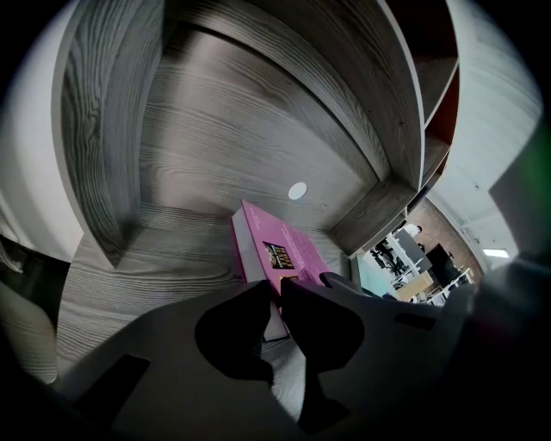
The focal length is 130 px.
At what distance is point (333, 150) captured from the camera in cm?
24.2

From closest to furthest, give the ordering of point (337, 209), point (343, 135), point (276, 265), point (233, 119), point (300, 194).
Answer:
1. point (276, 265)
2. point (233, 119)
3. point (343, 135)
4. point (300, 194)
5. point (337, 209)

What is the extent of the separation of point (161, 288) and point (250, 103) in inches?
10.64

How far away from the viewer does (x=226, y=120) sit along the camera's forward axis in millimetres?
149

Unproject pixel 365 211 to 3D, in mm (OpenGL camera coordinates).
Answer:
(331, 27, -417)

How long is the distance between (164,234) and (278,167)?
0.230 meters

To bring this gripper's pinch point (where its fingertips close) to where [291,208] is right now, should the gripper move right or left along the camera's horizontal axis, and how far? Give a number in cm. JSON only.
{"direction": "right", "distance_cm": 3.6}

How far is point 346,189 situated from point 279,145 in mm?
265

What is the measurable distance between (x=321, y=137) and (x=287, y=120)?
7.9 cm

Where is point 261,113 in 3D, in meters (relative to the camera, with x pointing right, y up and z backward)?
(-0.019, 0.152, -0.156)

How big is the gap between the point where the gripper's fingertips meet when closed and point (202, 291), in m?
0.123

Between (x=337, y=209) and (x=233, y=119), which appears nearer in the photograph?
(x=233, y=119)

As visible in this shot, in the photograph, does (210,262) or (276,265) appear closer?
(276,265)

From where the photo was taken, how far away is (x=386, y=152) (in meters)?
0.260

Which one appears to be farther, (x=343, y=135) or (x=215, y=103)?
(x=343, y=135)

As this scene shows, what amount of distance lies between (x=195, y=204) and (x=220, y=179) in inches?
2.82

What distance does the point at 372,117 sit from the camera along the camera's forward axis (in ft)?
0.567

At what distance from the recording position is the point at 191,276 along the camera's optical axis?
15.6 centimetres

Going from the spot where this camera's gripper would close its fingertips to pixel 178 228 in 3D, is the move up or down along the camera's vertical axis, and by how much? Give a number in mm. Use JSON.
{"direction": "up", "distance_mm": 36}

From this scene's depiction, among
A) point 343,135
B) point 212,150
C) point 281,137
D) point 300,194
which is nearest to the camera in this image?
point 212,150

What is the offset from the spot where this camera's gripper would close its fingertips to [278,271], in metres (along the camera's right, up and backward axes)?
(-0.004, 0.003, -0.009)

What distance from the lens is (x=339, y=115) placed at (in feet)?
0.579

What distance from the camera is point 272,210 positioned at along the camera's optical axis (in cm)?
31.5

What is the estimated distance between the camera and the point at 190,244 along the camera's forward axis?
7.45 inches

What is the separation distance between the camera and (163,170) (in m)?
0.160

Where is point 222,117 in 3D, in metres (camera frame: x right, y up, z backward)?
(-0.071, 0.138, -0.144)

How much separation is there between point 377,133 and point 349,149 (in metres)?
0.075
